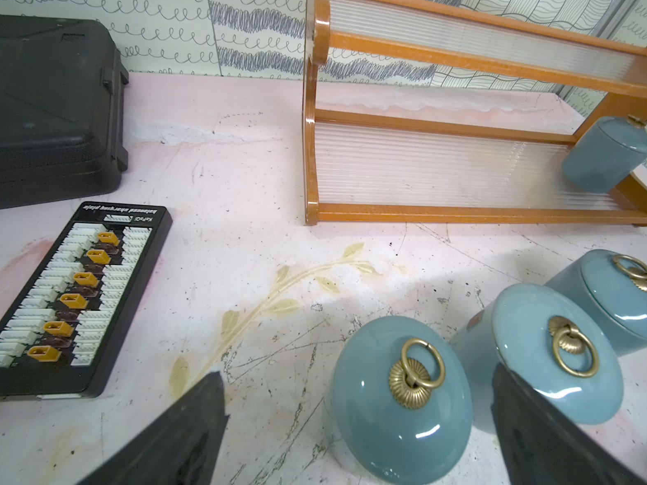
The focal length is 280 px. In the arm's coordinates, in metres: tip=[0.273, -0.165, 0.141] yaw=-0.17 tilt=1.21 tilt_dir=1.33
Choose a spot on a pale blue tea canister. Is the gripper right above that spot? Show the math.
Pale blue tea canister: pixel (397, 401)
Where the gripper would land: (340, 420)
Offset right in the picture: about 0.025 m
Offset up in the picture: about 0.006 m
Picture right, in the arm's axes = (cos(yaw), sin(yaw)) = (cos(-0.17), sin(-0.17)) = (0.986, -0.169)
Picture up, in the arm's axes = (-sin(yaw), cos(yaw)) = (0.169, 0.986)
Move = offset right * picture right + offset up * picture up = 0.025 * (0.986, -0.169) + 0.006 * (0.169, 0.986) = (0.026, 0.002) m
Target = tip + move = (0.273, -0.165) + (0.026, 0.002) = (0.299, -0.163) m
Length of the move = sqrt(0.026^2 + 0.002^2) = 0.026 m
Lined up (within 0.02 m)? 0.026 >= 0.02, so no
